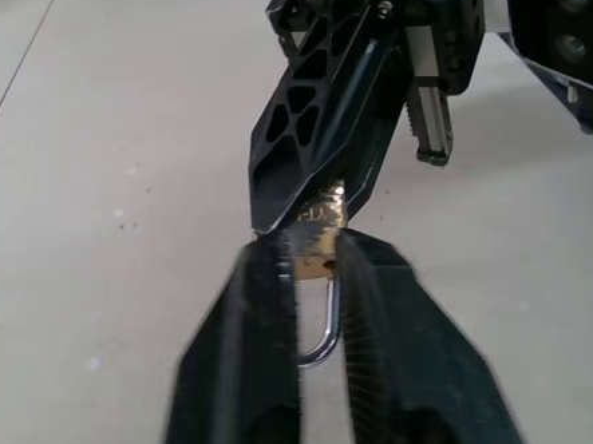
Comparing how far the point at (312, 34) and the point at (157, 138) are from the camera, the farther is the point at (157, 138).
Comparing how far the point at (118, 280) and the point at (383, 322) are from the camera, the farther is the point at (118, 280).
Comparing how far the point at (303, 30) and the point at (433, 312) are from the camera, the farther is the point at (303, 30).
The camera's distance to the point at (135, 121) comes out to 347 mm.
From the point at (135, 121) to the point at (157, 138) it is 27 mm.
